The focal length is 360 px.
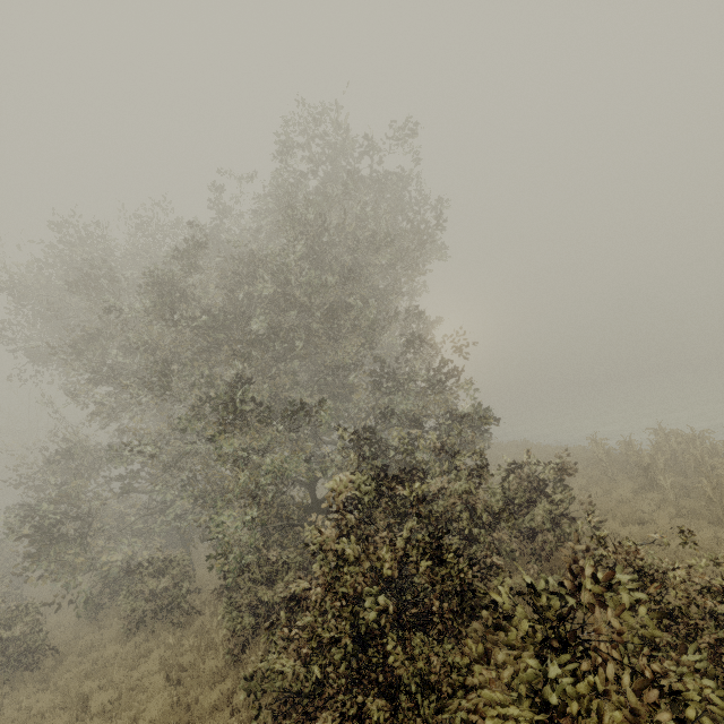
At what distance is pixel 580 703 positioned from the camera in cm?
327

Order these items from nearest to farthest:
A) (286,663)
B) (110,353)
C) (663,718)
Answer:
(663,718)
(286,663)
(110,353)

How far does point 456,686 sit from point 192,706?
7052 mm

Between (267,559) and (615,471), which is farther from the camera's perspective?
(615,471)

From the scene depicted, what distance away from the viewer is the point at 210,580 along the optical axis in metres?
15.1

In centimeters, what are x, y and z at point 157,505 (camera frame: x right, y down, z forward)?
(-1119, 784, 1984)

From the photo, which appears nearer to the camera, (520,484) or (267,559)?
(267,559)

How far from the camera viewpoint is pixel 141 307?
32.8 ft

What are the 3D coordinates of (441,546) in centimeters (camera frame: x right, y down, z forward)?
(102, 238, 465)

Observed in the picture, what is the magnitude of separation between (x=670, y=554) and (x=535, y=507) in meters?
3.74

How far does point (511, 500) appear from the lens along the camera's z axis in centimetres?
1070

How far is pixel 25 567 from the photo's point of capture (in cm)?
1155

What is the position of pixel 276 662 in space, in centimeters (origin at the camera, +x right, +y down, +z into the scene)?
(-142, 499, 602)

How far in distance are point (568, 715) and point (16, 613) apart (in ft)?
51.7

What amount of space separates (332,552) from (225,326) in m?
7.11

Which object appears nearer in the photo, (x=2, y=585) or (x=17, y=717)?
(x=17, y=717)

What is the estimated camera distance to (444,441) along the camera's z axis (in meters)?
8.63

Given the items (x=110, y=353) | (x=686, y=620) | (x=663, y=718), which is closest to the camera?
(x=663, y=718)

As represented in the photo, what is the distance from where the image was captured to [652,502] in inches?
488

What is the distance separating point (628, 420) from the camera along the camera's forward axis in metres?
30.8

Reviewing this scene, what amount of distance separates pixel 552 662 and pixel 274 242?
41.7ft
